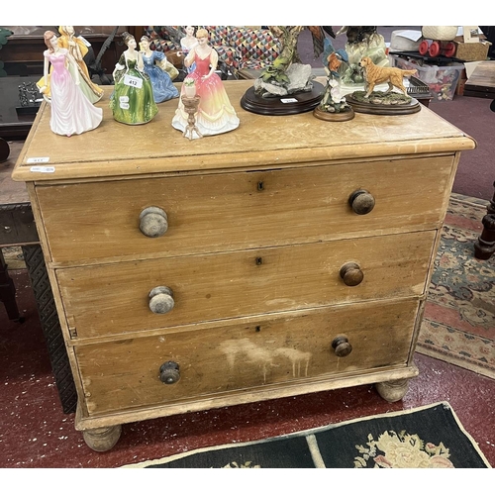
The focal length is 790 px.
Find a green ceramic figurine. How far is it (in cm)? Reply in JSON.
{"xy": [132, 87], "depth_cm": 166.1}
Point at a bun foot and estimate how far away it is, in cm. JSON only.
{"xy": [102, 438], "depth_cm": 192.8}
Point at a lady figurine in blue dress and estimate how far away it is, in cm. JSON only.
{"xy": [157, 72], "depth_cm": 182.9}
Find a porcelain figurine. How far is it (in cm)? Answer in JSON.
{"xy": [207, 92], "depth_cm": 165.5}
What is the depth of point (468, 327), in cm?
238.1
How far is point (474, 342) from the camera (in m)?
2.315
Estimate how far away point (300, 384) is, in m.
1.978
